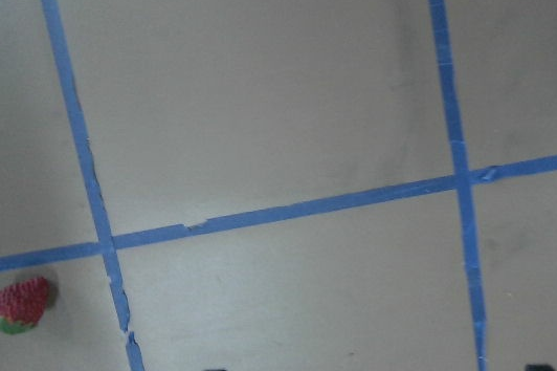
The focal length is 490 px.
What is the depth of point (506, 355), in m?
0.344
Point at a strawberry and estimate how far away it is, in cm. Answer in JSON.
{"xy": [24, 298], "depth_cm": 31.4}
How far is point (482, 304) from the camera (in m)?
0.339
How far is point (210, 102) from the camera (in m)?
0.317
